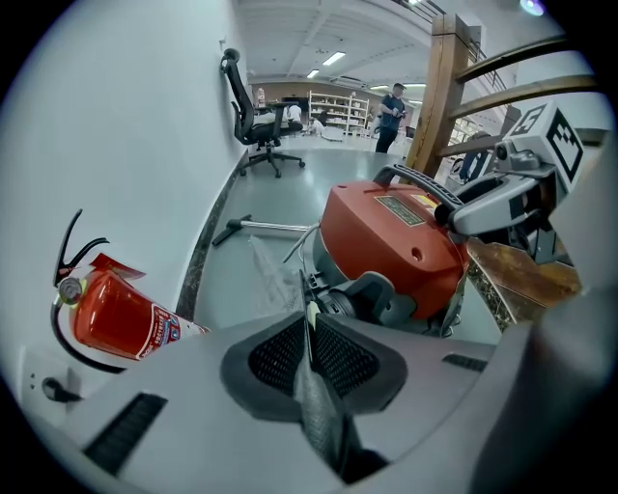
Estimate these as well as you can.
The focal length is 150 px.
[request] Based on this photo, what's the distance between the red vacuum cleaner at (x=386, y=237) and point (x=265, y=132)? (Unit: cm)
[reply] Looks like 136.0 cm.
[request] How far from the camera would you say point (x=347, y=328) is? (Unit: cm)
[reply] Estimated at 7.6 cm.
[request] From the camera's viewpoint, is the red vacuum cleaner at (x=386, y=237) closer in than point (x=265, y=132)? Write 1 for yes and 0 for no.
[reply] 1
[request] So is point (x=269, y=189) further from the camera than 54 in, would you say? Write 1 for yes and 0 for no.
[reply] 0
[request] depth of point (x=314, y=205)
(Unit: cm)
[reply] Somewhere near 96.0 cm.
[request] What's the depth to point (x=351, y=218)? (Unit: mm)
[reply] Roughly 140 mm from the viewpoint.
